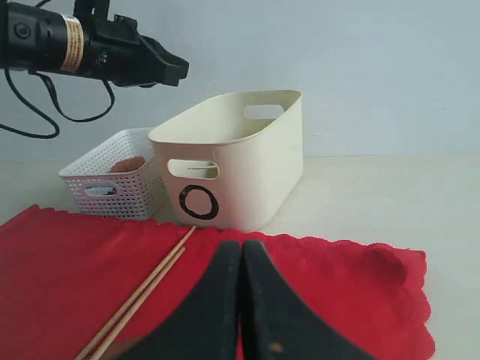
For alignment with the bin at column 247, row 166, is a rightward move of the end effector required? Yes.
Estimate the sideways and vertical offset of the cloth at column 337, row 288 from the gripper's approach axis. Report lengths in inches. Right: 3.8 inches and down: 6.4 inches.
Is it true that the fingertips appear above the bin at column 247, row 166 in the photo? No.
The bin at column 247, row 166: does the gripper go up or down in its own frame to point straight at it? Down.
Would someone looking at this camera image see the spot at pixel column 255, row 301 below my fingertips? Yes.
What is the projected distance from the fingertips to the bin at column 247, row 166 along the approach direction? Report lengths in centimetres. Approx. 30.5 centimetres.
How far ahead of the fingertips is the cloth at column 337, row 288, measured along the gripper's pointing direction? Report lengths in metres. Approx. 0.190 metres.
